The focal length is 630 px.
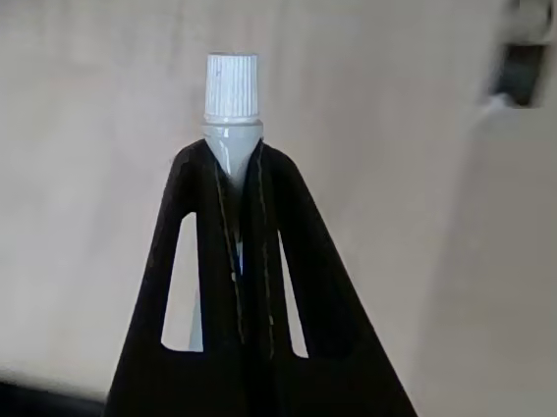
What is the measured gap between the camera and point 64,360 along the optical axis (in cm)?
21.3

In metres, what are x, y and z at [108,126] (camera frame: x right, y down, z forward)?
(-0.056, -0.027, 0.200)

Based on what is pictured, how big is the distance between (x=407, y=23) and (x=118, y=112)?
9.4 cm

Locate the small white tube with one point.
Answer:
[229,111]

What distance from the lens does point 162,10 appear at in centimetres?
19.3

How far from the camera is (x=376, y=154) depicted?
0.21 m

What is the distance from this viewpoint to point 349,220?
0.22 metres

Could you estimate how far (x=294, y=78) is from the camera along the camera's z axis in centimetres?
20.1

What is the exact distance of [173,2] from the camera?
192 mm

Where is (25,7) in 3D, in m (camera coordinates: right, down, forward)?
(-0.083, -0.066, 0.193)

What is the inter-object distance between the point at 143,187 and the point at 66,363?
0.225ft

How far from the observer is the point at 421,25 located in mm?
199

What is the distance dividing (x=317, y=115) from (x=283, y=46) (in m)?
0.03

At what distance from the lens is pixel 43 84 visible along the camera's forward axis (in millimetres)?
198

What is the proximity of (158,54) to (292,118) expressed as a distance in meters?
0.05
